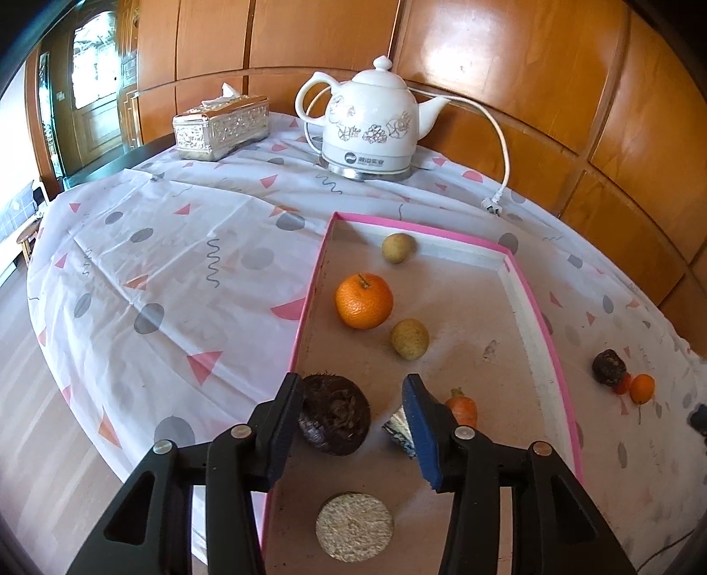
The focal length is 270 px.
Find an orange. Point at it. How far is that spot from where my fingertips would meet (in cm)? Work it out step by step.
Where the fingertips would meet: at (350, 379), depth ≈ 13.1 cm
Orange: at (364, 296), depth ≈ 17.3 cm
Forward = object depth − fingertip depth = 17.3 − 13.1 = 4.2 cm
Right of the fingertips ≈ 0.9 cm
Down from the fingertips ≈ -4.2 cm
Total distance = √(forward² + right² + down²) = √(4.2² + 0.9² + (-4.2)²) = 6.0 cm
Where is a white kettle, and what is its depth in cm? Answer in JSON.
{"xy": [374, 122], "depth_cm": 30.6}
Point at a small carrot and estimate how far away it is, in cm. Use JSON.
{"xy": [462, 406], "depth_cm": 14.3}
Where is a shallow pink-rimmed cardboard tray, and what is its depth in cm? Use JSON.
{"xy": [465, 286], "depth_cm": 24.2}
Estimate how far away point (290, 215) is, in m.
0.281
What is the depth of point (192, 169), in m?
0.353
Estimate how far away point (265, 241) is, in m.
0.252
